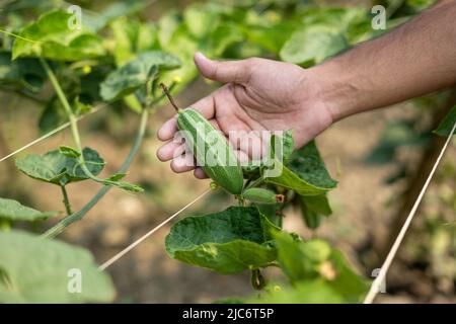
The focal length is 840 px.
The distance from the camera to the green leaf near (223, 240) is 29.5 inches.
In this photo, of the spot at (233, 224) and the spot at (380, 45), the one closer to the camera is the spot at (233, 224).
The unripe vegetable near (210, 149) has a depth from the camera of 31.9 inches.
The camera sees the spot at (404, 51) at a depth of 35.0 inches.
Seen from the camera, the spot at (235, 75) lies at a depth of 36.3 inches.
The vector from the green leaf near (223, 240) to the unripe vegetable near (210, 149) has a length of 4.1 inches.
